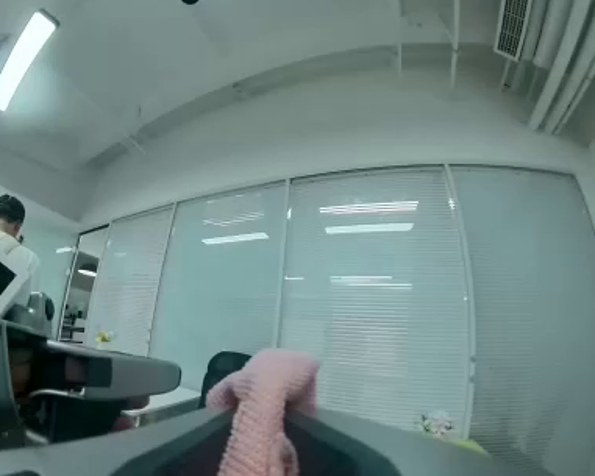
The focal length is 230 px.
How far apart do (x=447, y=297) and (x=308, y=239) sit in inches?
35.08

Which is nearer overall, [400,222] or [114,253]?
[400,222]

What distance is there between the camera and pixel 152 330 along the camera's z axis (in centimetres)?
153.6

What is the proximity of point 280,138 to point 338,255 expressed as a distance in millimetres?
1145

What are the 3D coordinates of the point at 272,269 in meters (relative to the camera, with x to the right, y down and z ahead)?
(-0.159, 0.199, 1.509)

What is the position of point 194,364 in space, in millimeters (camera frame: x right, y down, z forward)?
(-692, 851, 1343)

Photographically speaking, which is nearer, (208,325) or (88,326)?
(208,325)

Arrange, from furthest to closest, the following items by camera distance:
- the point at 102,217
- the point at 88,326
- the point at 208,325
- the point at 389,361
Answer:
the point at 102,217
the point at 88,326
the point at 208,325
the point at 389,361

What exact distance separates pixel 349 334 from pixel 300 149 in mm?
1405

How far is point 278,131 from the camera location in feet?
6.619

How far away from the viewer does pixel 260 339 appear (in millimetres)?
1327

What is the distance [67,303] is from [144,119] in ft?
8.247

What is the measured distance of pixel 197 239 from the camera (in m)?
1.784

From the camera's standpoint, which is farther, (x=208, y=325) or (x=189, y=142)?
(x=189, y=142)

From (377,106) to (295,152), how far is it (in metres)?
0.771

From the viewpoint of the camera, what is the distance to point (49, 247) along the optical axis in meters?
2.082

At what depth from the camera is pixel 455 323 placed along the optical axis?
1135mm

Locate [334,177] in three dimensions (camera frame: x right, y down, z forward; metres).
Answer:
(0.267, -0.432, 1.707)

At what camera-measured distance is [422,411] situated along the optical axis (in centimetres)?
97.7

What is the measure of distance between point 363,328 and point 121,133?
10.690 feet

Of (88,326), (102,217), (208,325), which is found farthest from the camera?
(102,217)

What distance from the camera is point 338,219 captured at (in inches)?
61.59

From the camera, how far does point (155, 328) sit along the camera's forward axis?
1.538 meters
